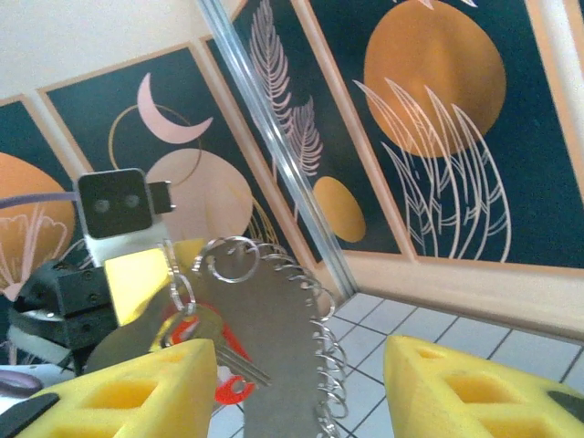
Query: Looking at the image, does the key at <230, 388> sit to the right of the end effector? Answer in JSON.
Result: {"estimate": false}
